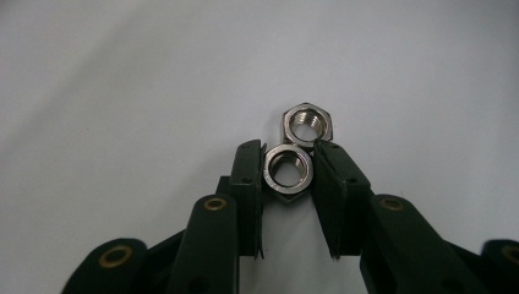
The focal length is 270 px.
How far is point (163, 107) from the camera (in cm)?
12.2
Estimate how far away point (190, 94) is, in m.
0.12
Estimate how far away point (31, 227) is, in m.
0.10
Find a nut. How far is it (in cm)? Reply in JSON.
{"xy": [285, 153], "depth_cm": 9.2}
